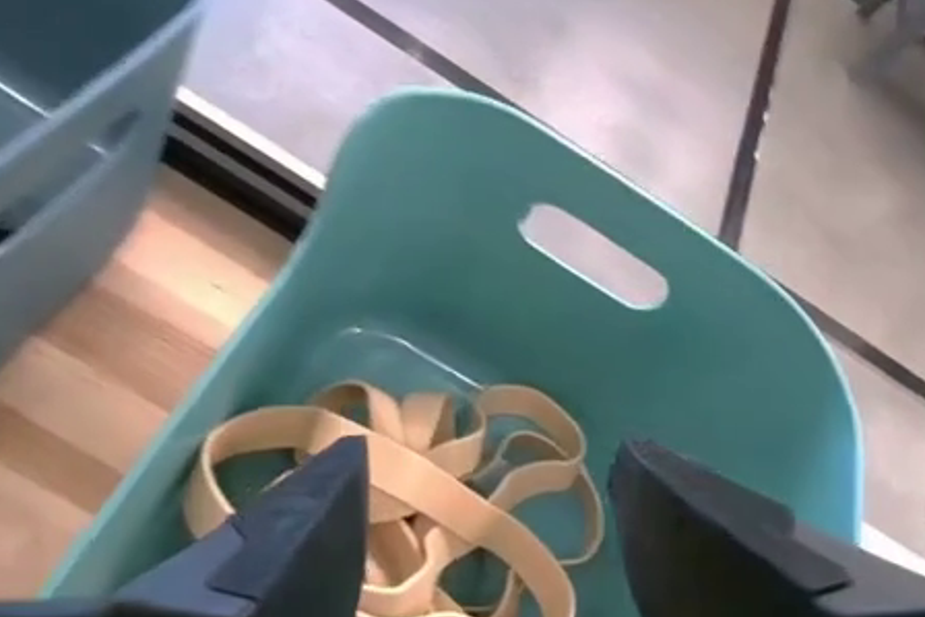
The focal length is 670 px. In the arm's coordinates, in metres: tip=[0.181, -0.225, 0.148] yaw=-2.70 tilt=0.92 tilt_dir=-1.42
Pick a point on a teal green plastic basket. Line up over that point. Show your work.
Teal green plastic basket: pixel (734, 368)
Going straight down, the gripper lands at: (312, 596)
Error right in the image ≈ 0.130 m
Error up in the image ≈ 0.074 m
Image right, in the arm's axes = (cos(yaw), sin(yaw)) = (cos(-2.70), sin(-2.70)) = (-0.904, -0.427)
Image up, in the arm's axes = (-sin(yaw), cos(yaw)) = (0.427, -0.904)
Move = error right · image right + error up · image up = 0.130 · (-0.904, -0.427) + 0.074 · (0.427, -0.904) = (-0.086, -0.122) m
Target = tip + move = (0.181, -0.225) + (-0.086, -0.122) = (0.095, -0.347) m
Length of the move = √((-0.086)² + (-0.122)²) = 0.149 m
Already lined up (within 0.02 m)? 0.149 ≥ 0.02, so no
